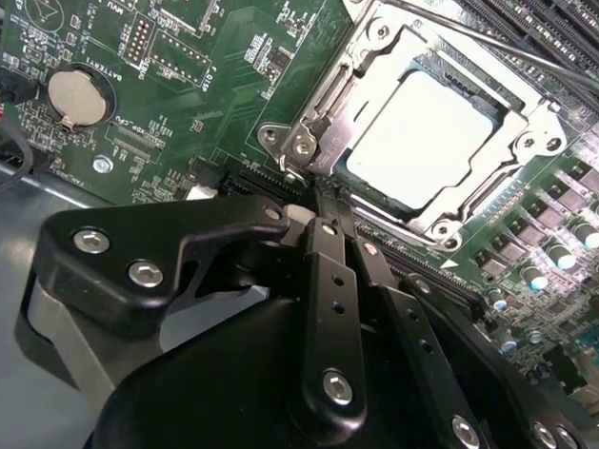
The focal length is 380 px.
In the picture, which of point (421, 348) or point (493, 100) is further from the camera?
point (493, 100)

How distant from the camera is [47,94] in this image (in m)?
0.137

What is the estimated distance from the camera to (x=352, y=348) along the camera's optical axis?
0.073 metres

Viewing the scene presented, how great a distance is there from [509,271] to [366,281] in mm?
108

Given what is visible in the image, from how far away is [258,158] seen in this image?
0.150 meters

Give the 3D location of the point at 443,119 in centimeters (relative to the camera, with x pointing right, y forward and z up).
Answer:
(5.0, 13.2, 3.7)

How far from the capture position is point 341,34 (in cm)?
12.6

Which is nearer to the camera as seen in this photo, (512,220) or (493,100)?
(493,100)

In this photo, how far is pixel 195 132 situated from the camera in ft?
0.475

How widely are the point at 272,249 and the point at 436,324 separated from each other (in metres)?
0.051

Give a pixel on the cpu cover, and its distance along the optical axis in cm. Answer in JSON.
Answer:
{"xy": [349, 88], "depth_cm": 12.9}

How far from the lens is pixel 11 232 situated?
0.132m

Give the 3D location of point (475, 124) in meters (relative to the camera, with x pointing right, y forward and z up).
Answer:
(0.062, 0.133, 0.036)

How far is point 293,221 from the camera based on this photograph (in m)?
0.124

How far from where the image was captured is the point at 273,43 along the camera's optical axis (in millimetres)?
127

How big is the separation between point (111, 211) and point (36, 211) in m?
0.087

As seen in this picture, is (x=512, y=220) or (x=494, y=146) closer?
(x=494, y=146)

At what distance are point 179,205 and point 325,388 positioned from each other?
56 mm
